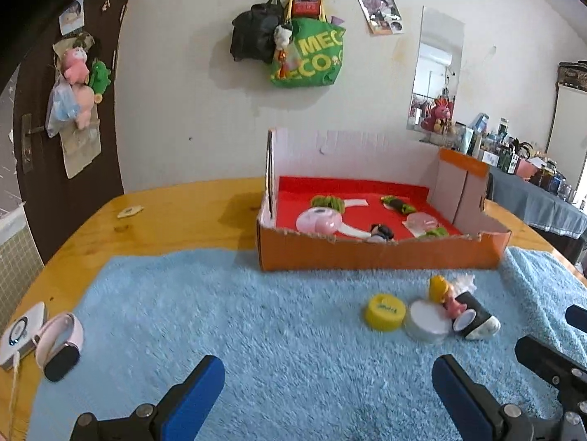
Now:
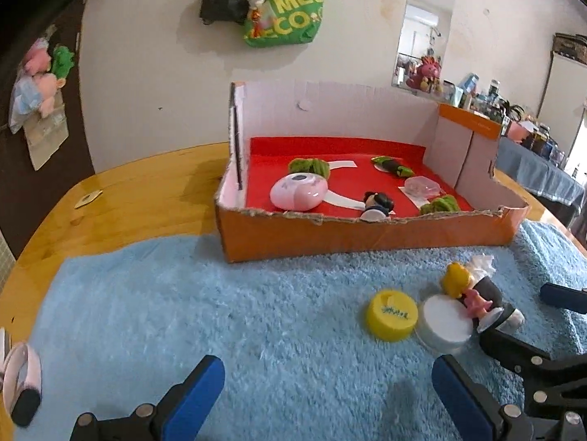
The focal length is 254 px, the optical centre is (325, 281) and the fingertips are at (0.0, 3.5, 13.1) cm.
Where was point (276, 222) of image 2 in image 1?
[302, 240]
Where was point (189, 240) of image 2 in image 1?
[229, 253]
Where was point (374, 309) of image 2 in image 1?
[371, 306]
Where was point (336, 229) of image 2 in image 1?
[346, 249]
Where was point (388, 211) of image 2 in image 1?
[388, 238]
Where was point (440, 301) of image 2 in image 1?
[425, 305]
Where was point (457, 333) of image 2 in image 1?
[436, 328]
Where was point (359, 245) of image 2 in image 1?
[364, 264]
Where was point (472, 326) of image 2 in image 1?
[450, 324]
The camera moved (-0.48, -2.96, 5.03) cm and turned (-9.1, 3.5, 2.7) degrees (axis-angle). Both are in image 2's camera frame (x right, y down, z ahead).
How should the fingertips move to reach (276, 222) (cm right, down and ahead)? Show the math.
Match in image 1: (302, 240)
Lens distortion: small
Without the rotation = (302, 240) rotated by (9.1, -3.5, -2.7) degrees = (282, 198)
Disparity in y = 198 - 222 = -24 px
Pixels from centre = 198 - 281 = -83 px
Depth = (focal length * move down - pixels from centre * move ahead) / disparity = (254 * (-2.96) - (-83) * 5.03) / (-24) = (-751.84 - (-417.49)) / (-24) = -334.35 / (-24) = 13.9 cm
Right of the camera ≈ -2.8 cm
Down from the camera ≈ -3.4 cm
From the fingertips = (right, down, depth) - fingertips = (-2.8, -3.4, 13.9) - (0.0, 3.5, 13.1) = (-2.8, -6.9, 0.8) cm
Between the fingers? no
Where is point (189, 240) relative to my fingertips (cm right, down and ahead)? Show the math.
Match in image 1: (229, 253)
Lens distortion: too large to triangulate
Estimated depth ≈ 18.5 cm
Right of the camera ≈ -11.1 cm
Down from the camera ≈ -3.4 cm
From the fingertips = (right, down, depth) - fingertips = (-11.1, -3.4, 18.5) - (0.0, 3.5, 13.1) = (-11.1, -6.9, 5.4) cm
Between the fingers? no
